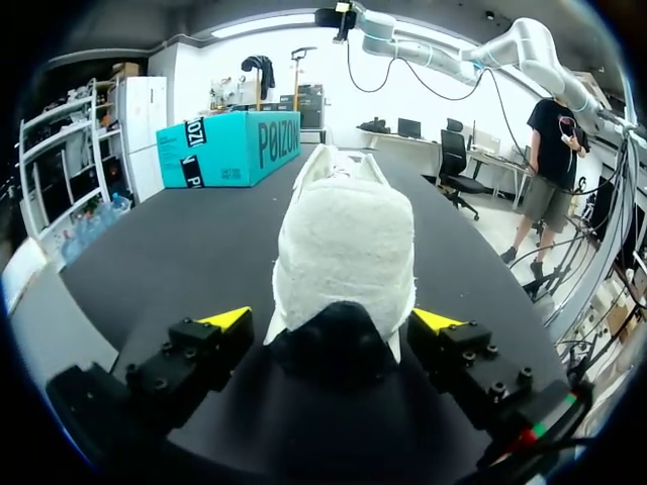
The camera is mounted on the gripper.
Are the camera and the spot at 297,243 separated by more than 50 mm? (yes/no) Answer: Yes
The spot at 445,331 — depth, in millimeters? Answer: 67 mm
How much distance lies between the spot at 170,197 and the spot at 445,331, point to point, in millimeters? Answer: 518 mm
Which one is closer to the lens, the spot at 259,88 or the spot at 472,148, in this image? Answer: The spot at 259,88
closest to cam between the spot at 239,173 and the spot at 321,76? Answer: The spot at 239,173
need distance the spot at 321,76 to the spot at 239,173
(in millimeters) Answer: 2910 mm
